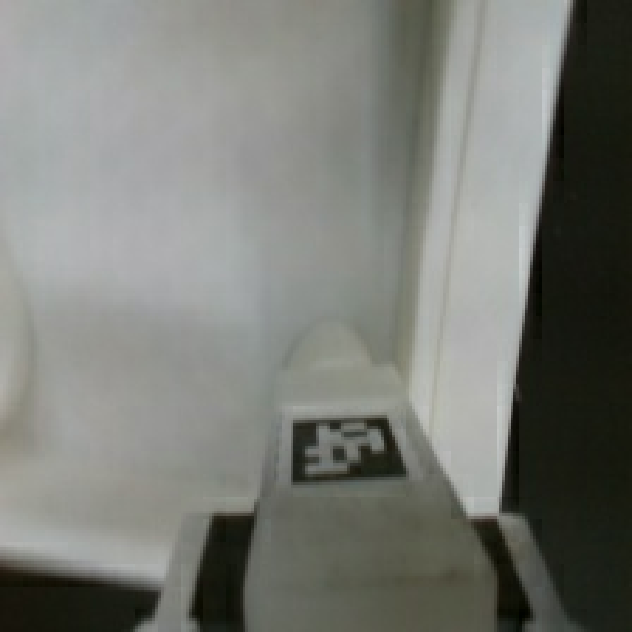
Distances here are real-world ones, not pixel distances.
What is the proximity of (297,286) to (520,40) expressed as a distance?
7.2cm

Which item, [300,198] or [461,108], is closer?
[461,108]

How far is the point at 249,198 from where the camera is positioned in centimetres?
13.8

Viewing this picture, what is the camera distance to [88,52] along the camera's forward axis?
133mm

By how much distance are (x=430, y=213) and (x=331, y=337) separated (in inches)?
1.62

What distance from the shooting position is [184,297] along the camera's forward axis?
14.2cm

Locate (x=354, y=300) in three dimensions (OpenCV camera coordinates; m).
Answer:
(0.011, -0.002, 0.141)

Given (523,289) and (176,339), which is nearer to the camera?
(523,289)

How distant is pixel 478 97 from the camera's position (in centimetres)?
10.9

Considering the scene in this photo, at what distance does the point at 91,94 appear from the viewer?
0.441ft

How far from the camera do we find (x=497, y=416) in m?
0.12

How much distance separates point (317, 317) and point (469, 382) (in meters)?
0.05

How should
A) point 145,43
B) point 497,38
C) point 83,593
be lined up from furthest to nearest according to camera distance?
point 83,593
point 145,43
point 497,38

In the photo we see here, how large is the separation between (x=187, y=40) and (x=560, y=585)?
0.522 ft

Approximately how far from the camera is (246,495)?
0.492 ft

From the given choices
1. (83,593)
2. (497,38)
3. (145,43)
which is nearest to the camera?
(497,38)

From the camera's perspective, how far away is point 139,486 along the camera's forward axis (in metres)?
0.15

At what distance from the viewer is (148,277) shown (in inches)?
5.57

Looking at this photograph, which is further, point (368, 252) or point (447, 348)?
point (368, 252)

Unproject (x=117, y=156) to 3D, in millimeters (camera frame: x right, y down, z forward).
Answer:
(-62, -27, 137)

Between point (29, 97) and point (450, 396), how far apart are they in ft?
0.44

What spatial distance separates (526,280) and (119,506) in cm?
13.1

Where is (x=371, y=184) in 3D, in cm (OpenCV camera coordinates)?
(1.6, -2.2, 13.7)
